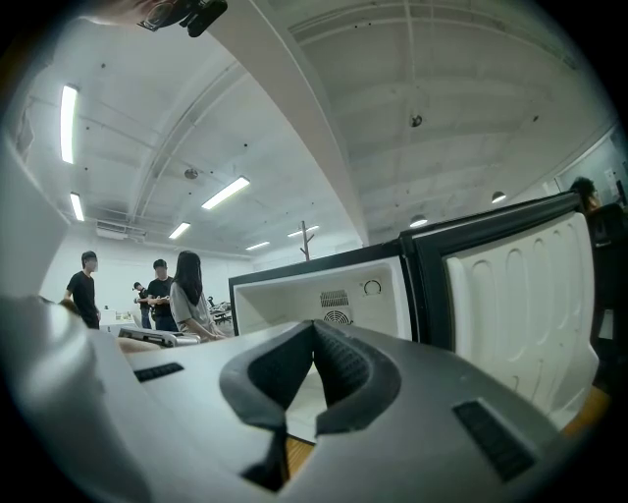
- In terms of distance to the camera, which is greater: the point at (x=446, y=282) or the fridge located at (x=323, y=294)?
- The fridge located at (x=323, y=294)
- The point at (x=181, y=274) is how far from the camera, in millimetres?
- 954 millimetres
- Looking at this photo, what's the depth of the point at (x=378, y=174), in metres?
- 3.29 metres
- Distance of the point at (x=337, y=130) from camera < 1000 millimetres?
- No
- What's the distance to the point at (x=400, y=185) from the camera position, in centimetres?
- 367 centimetres
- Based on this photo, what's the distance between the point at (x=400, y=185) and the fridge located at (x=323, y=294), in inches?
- 176 inches
